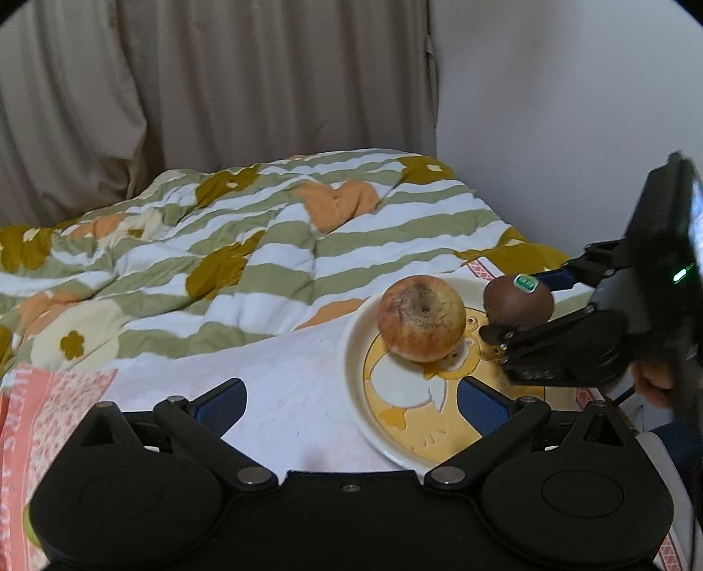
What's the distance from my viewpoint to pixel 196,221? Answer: 33.2 inches
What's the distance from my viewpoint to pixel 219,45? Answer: 35.0 inches
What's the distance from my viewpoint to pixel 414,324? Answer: 9.6 inches
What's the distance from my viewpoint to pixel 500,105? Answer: 32.6 inches
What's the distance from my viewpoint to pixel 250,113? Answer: 44.1 inches
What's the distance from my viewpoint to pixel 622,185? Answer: 20.7 inches
